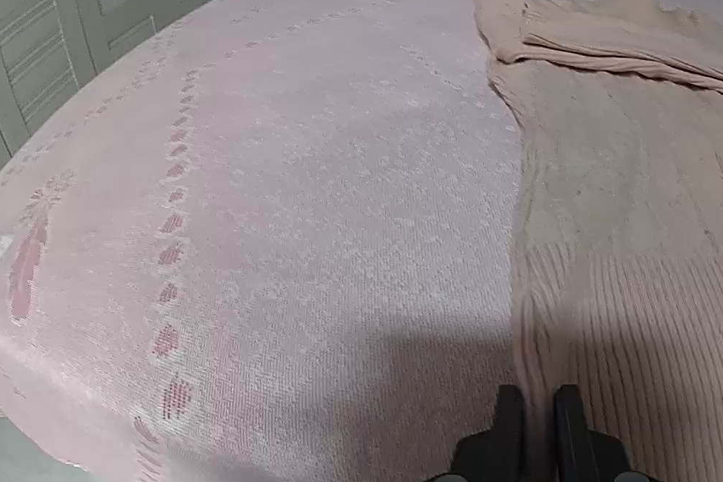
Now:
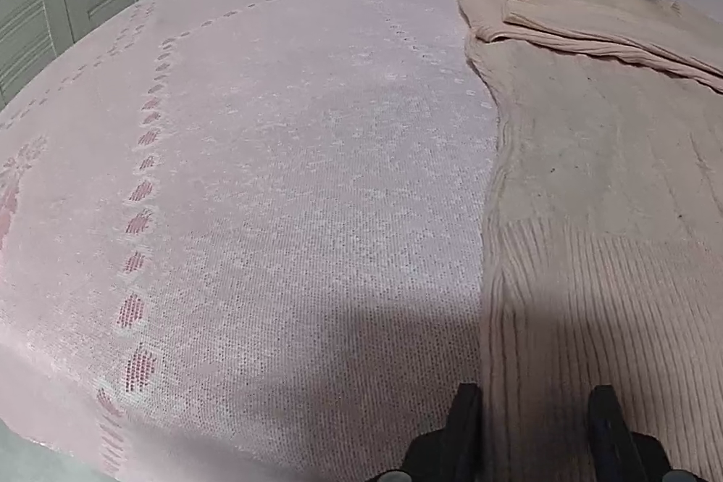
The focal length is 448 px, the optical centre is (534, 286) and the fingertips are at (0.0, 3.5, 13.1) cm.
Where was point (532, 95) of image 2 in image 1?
[554, 116]
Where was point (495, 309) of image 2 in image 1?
[527, 332]
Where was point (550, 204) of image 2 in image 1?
[576, 226]
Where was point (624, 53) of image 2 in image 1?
[644, 68]
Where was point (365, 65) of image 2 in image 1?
[388, 92]
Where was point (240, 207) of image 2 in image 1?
[271, 238]
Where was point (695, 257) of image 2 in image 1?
[721, 272]
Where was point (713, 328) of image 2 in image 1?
out of view
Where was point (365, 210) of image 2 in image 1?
[394, 238]
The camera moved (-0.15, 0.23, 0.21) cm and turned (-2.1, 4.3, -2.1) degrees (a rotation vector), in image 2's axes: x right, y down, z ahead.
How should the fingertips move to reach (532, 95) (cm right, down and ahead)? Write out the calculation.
In image 1: (554, 116)
Lens distortion: small
Without the rotation = (554, 116) rotated by (2.1, -4.3, 2.1) degrees = (527, 97)
Parallax in x = 527 - 532 = -5 px, too small to triangulate
Depth: about 22.9 cm
Right of the camera: about -0.1 cm
Down from the camera: about -10.5 cm
Offset = (right, down, depth) - fingertips = (-0.1, -10.5, 22.9) - (0.0, 3.5, 13.1) = (-0.1, -14.0, 9.8) cm
Is that point where the fingertips would close? no
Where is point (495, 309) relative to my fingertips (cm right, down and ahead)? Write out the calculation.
In image 1: (527, 332)
Lens distortion: small
Without the rotation = (527, 332) rotated by (2.1, -4.3, 2.1) degrees = (492, 315)
Parallax in y = 315 - 309 = 6 px, too small to triangulate
Depth: about 14.3 cm
Right of the camera = (x - centre x) * depth / focal length = (495 - 534) * 14.3 / 448 = -1.2 cm
Down from the camera = (y - centre y) * depth / focal length = (309 - 286) * 14.3 / 448 = 0.7 cm
Offset = (right, down, depth) - fingertips = (-1.2, 0.7, 14.3) - (0.0, 3.5, 13.1) = (-1.2, -2.8, 1.2) cm
Is that point where the fingertips would close? no
